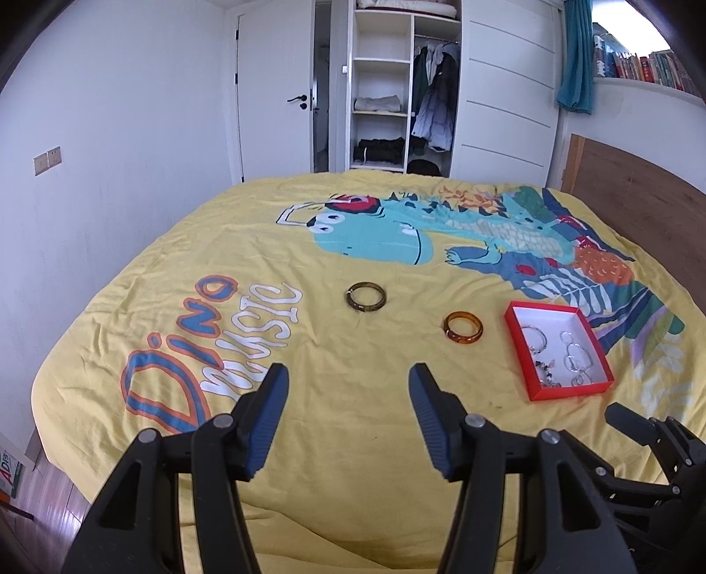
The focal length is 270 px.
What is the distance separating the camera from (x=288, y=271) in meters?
0.580

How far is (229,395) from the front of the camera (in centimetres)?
33.0

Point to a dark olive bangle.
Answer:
(366, 298)

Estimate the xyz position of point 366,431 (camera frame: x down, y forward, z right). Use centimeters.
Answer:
(16.9, 31.3, 2.1)

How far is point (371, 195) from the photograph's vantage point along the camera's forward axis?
0.972 metres

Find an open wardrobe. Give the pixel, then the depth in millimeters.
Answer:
(397, 88), 1564 millimeters

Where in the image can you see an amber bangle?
(463, 326)

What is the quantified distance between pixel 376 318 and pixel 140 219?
66.15 inches

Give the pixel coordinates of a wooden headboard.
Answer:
[639,198]

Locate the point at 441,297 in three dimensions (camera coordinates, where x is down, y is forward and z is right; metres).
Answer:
(0.000, 0.527, 0.186)

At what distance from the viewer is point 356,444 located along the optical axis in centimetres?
29.7

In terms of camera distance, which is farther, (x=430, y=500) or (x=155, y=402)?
(x=155, y=402)

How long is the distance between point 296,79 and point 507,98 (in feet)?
4.636

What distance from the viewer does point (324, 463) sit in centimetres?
27.5

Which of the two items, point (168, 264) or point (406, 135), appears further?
point (406, 135)

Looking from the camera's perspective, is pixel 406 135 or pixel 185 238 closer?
pixel 185 238

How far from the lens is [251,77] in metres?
1.556

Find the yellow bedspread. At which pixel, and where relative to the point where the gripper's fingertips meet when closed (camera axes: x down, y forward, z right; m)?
[335,353], offset (0.053, 0.290, -0.022)

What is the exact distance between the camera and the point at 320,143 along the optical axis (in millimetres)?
1818

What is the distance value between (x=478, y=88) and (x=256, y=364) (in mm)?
1777

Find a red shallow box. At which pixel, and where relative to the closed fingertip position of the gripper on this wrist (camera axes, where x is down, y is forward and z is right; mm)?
[515, 340], offset (43, 293, 302)

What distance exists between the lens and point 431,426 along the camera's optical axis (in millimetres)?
83

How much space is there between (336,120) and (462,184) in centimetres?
109.8
